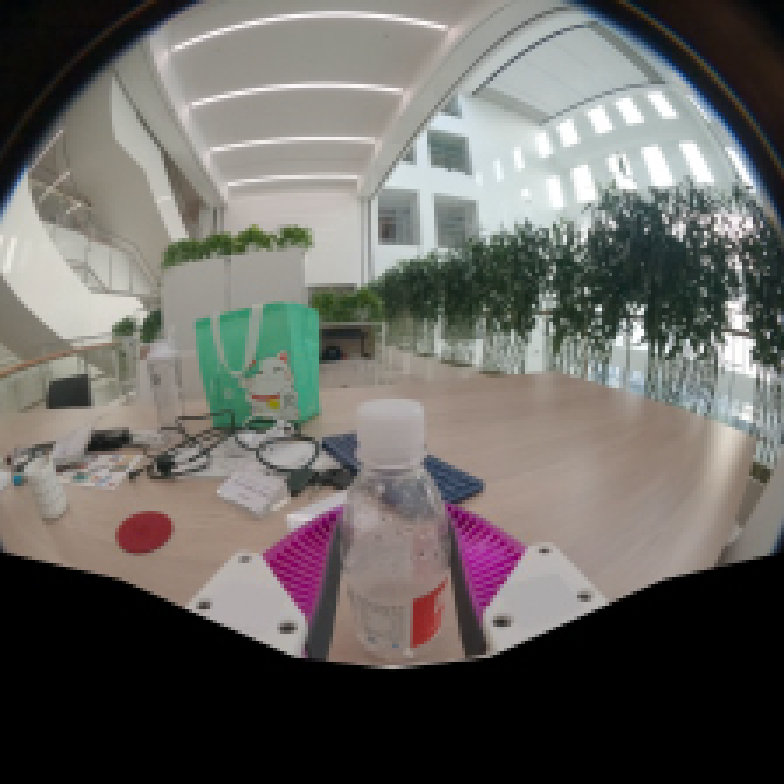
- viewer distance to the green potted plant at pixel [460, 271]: 319.5 cm.
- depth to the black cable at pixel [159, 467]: 36.3 cm.
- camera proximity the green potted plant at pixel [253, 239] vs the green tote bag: The green tote bag.
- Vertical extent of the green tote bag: 24.2 cm.
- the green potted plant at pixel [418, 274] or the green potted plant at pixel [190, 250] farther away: The green potted plant at pixel [418, 274].
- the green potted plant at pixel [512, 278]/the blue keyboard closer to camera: The blue keyboard.
